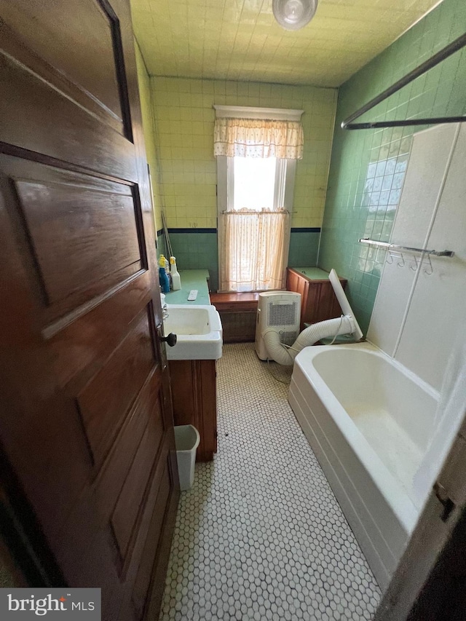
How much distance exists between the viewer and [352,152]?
2.07m

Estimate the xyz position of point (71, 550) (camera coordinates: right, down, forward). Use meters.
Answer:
(-0.26, 0.38, 0.37)

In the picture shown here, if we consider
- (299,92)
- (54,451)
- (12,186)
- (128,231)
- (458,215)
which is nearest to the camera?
(12,186)

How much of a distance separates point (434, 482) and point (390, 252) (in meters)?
1.62

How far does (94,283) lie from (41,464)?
29 cm

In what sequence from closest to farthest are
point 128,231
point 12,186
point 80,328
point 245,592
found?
point 12,186 < point 80,328 < point 128,231 < point 245,592

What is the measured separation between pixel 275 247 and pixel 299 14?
1.64 meters

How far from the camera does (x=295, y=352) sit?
2.08 meters

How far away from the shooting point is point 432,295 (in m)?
1.39

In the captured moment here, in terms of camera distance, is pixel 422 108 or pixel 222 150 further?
pixel 222 150

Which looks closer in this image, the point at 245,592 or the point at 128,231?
the point at 128,231

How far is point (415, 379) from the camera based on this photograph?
147cm

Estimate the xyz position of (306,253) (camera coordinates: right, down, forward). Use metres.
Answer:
(0.86, -0.67, 2.74)

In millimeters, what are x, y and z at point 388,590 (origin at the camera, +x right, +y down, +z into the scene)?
(362, 654, 544)

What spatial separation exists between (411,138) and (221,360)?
223 cm

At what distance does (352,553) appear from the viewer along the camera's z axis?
1.02 m

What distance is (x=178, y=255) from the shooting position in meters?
2.55

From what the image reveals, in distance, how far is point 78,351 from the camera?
1.31ft

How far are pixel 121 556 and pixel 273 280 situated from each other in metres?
2.50

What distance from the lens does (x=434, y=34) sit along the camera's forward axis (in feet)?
4.40

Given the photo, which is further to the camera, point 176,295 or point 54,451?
point 176,295

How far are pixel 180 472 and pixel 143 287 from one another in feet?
3.36

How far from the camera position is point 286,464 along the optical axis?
1.40 meters
